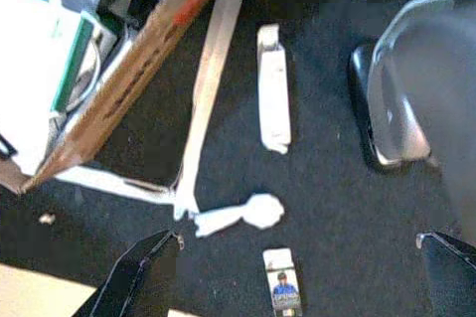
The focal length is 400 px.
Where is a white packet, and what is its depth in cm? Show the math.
Location: (271, 87)
Edges: (268, 25), (276, 151)
Apparent size = sqrt((276 - 268)**2 + (151 - 25)**2) = 126 px
Real size ~ 17.7 cm
Depth = focal length * real size / apparent size = 400 * 17.7 / 126 = 56.2 cm
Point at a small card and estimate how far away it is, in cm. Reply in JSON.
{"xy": [281, 296], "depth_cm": 66.0}
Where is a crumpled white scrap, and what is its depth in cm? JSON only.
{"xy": [242, 216], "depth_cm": 62.2}
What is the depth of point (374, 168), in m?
0.621
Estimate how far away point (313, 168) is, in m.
0.620
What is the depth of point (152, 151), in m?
0.613
